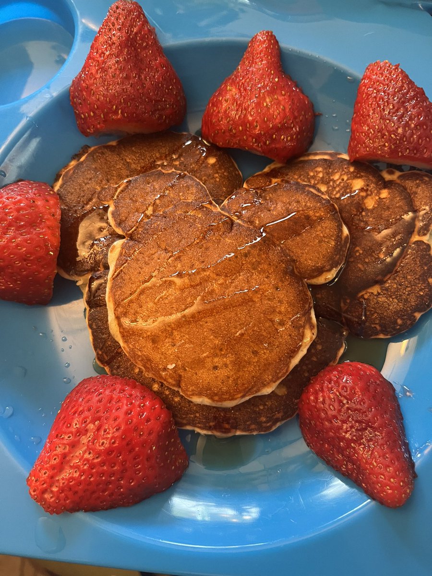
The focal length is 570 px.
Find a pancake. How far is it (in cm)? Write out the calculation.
Location: (202, 414)
Edges: (94, 349), (299, 395)
Apparent size = sqrt((299 - 94)**2 + (395 - 349)**2) = 210 px
Physical size ~ 6.3 cm
Distance = focal length * physical size / apparent size = 570 * 6.3 / 210 = 17.1 cm
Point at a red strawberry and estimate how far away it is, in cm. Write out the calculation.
Location: (106, 449)
Edges: (30, 495), (169, 411)
Apparent size = sqrt((169 - 30)**2 + (495 - 411)**2) = 162 px
Physical size ~ 4.4 cm
Distance = focal length * physical size / apparent size = 570 * 4.4 / 162 = 15.5 cm
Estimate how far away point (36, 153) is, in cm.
18.2
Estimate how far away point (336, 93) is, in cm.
18.1
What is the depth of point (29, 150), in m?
0.181
